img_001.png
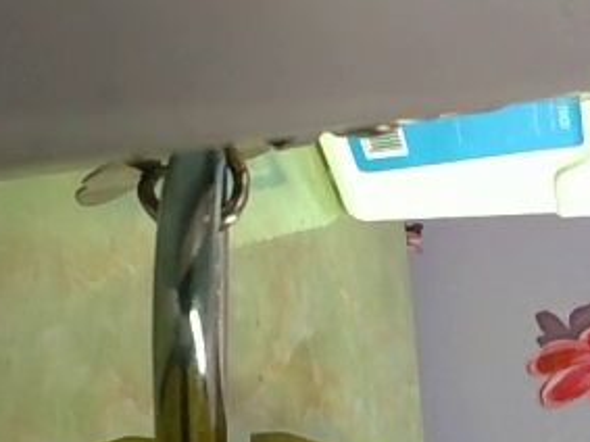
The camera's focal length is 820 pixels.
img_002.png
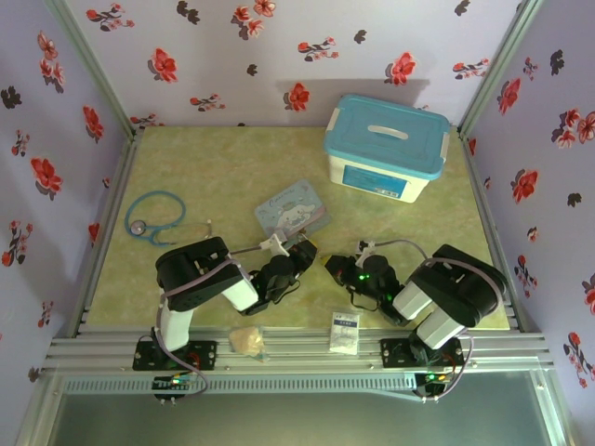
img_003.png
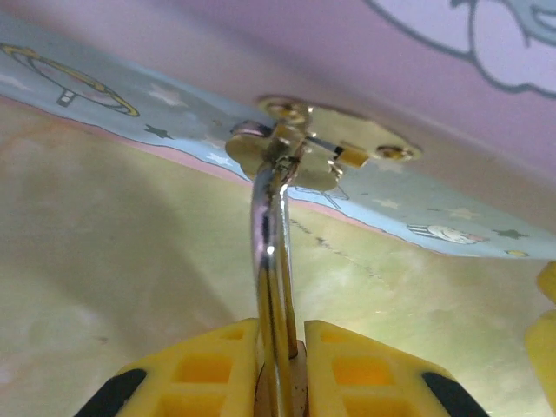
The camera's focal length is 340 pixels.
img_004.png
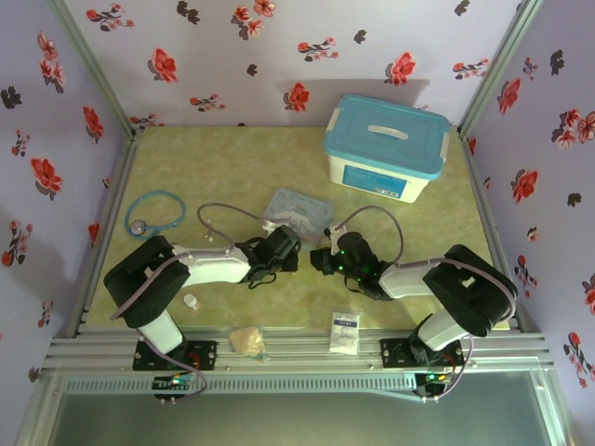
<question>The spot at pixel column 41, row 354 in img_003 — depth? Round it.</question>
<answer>Somewhere near 9 cm.</answer>
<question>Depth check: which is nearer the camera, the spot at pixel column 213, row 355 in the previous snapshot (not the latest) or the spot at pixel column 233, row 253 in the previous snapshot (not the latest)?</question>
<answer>That's the spot at pixel column 213, row 355 in the previous snapshot (not the latest).</answer>
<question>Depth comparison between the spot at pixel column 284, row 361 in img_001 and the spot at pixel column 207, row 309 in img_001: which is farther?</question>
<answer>The spot at pixel column 284, row 361 in img_001 is further away.</answer>
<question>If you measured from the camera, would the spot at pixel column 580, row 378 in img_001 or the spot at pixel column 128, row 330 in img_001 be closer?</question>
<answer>The spot at pixel column 128, row 330 in img_001 is closer to the camera.</answer>
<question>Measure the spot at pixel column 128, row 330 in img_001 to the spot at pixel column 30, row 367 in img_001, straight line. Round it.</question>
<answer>Best guess: 4 cm.</answer>
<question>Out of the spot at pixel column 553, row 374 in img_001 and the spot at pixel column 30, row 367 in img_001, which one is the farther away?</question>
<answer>The spot at pixel column 553, row 374 in img_001 is deeper.</answer>
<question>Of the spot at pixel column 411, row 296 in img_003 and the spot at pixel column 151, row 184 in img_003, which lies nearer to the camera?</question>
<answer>The spot at pixel column 151, row 184 in img_003, I think.</answer>
